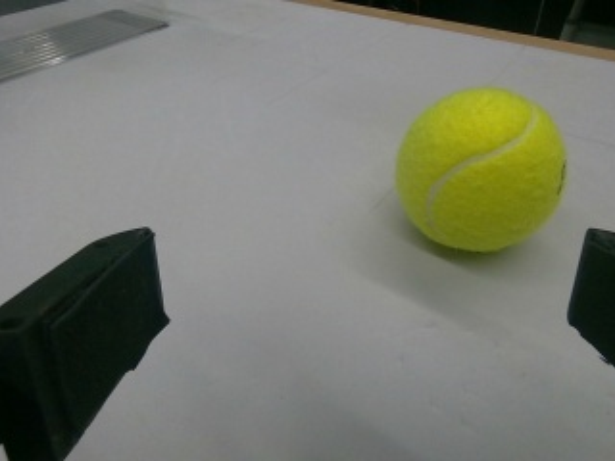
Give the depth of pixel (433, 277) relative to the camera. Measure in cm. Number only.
17.2

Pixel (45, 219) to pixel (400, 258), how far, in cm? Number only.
17.2

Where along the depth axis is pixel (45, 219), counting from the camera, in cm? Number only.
21.0

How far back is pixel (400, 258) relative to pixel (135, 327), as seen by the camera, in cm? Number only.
10.3

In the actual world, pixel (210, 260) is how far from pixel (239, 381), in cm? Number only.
6.0

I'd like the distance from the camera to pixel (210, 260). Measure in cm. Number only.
18.6

